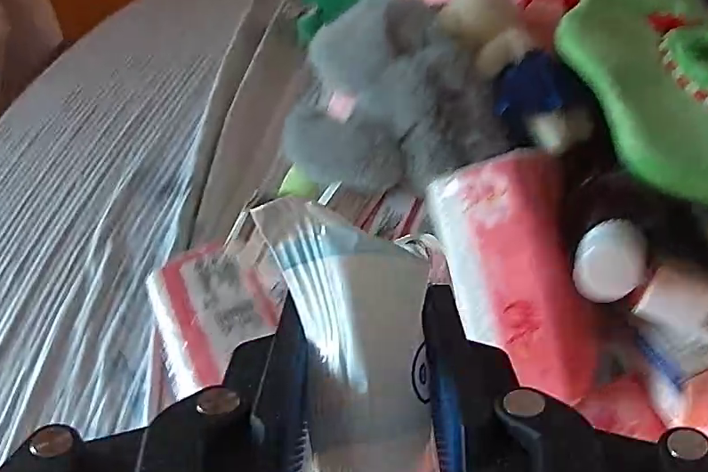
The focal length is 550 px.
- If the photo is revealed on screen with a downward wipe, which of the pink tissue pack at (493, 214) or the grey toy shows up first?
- the grey toy
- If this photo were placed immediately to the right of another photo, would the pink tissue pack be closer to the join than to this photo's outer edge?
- no
